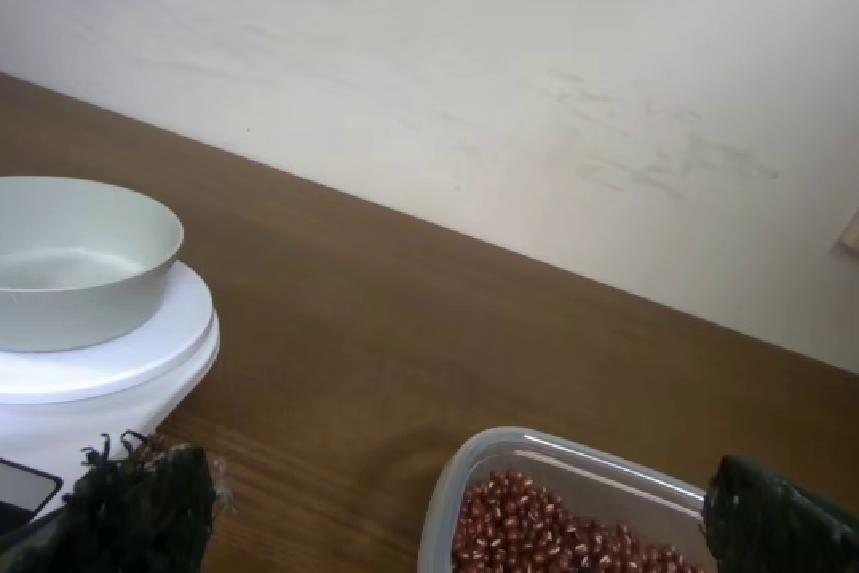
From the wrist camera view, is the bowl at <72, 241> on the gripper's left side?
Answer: yes
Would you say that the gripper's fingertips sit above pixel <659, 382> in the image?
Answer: no
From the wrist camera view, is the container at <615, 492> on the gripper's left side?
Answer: no
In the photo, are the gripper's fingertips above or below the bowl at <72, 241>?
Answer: below
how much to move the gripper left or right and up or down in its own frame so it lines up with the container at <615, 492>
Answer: right: 7.3 centimetres / down: 12.9 centimetres
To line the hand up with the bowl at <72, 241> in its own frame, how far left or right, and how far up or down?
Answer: left: 24.3 centimetres / down: 3.5 centimetres
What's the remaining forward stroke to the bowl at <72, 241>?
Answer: ~22.4 centimetres
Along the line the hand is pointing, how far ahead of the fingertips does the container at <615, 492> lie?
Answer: ~12.0 centimetres
